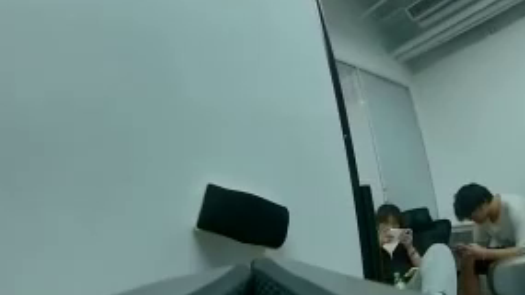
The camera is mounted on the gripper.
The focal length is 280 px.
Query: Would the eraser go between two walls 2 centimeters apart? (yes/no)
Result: no
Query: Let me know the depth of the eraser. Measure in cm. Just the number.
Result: 29.8
